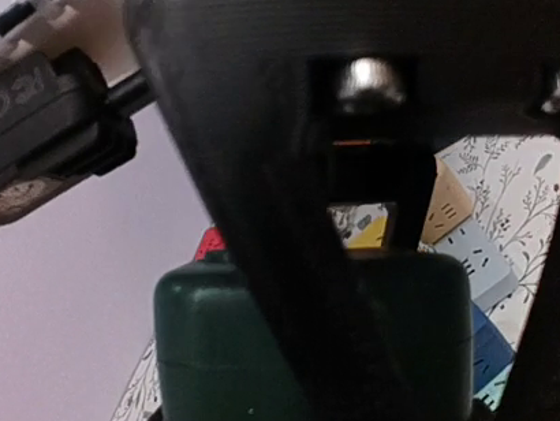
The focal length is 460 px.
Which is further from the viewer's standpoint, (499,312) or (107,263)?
(107,263)

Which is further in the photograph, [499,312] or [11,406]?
[11,406]

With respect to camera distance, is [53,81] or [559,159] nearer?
[53,81]

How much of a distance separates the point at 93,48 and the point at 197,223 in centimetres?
68.6

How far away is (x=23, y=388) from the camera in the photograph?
21.96 inches

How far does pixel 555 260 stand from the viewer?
1.87 inches

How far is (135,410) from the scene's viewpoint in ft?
1.978

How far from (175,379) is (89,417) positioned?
0.659 meters

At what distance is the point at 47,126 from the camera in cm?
8.7

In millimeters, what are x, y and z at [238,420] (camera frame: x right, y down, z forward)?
(-7, 34, 72)

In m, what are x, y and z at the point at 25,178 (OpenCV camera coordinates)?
(-0.058, -0.007, 0.095)

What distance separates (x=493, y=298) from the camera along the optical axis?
330mm

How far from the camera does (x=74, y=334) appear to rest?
61.8 centimetres

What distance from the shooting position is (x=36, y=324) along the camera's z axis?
1.911 ft

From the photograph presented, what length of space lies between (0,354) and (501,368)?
0.601 metres

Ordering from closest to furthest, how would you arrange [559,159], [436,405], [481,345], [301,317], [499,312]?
1. [301,317]
2. [436,405]
3. [481,345]
4. [499,312]
5. [559,159]

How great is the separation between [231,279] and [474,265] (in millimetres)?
311

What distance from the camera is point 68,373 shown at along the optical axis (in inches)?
23.79

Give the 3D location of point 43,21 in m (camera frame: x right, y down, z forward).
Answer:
(-0.051, -0.039, 0.085)

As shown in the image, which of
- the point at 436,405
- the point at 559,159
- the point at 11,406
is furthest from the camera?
the point at 11,406

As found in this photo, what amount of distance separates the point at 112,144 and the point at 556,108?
91mm

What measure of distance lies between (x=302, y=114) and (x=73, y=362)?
68.7 cm

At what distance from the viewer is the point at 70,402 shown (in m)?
0.597
